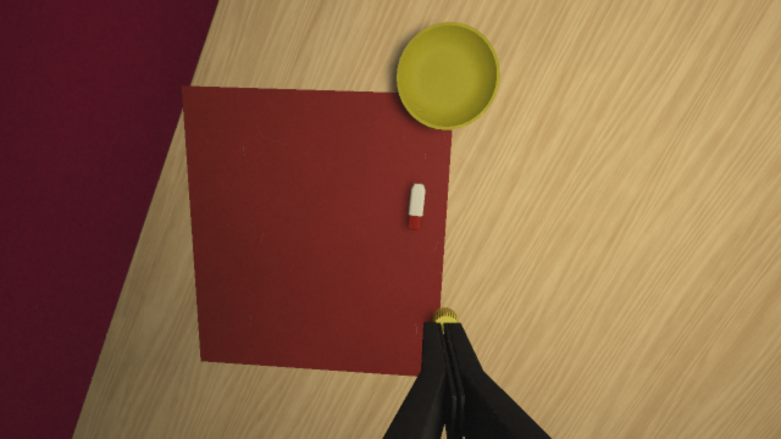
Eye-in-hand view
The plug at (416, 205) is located 284 mm from the end effector's fingertips.
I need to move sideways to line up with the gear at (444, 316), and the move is 33 mm to the right.
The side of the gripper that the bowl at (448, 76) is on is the right.
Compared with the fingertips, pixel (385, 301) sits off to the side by 33 mm to the left.
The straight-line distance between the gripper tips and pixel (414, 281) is 309 mm.
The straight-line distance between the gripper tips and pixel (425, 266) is 304 mm.
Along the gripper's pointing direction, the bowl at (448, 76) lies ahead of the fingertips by 290 mm.
